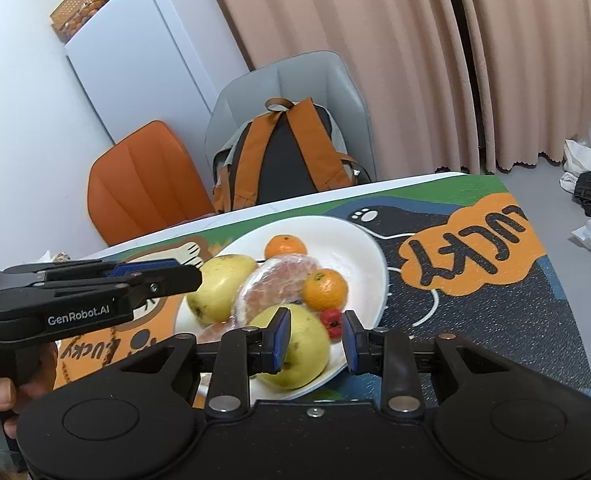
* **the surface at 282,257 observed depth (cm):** 27.2
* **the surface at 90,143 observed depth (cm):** 101.6
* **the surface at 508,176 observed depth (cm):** 132.8
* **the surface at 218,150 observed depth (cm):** 80.9
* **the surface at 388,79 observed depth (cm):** 121.2
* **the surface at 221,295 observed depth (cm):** 26.3
